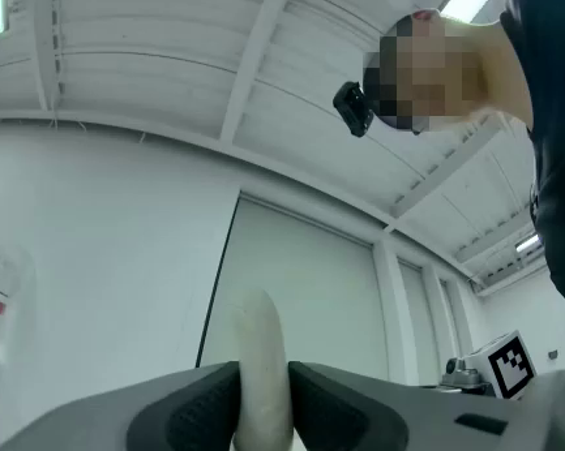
Operator: How far away from the viewer does the spot at (97,256) sit? Give it in cm. Write numbers in words.
Robot: Eighty-one centimetres
Operator: How far off is the spot at (367,305) from whoever took this picture? Give it in cm. Write numbers in words.
Robot: One hundred sixty-three centimetres
Operator: Find which of the spot at (346,348) and the spot at (183,146) lies farther from the camera.
Robot: The spot at (183,146)
Operator: Looking at this photo, what's the depth of the spot at (334,320)? Give it in cm. Write numbers in words.
Robot: One hundred thirty-nine centimetres
Operator: Give me the direct distance from the spot at (398,308) to the spot at (346,348). Give it in cm. Write numbers in words.
Robot: Sixty-eight centimetres
Operator: how far the spot at (334,320) from the spot at (367,305)
Give it in cm. Write numbers in words.
Robot: Forty-four centimetres
Operator: I want to know how far the spot at (335,299) is from the camera. Give it in cm. Write numbers in words.
Robot: One hundred fifty-two centimetres
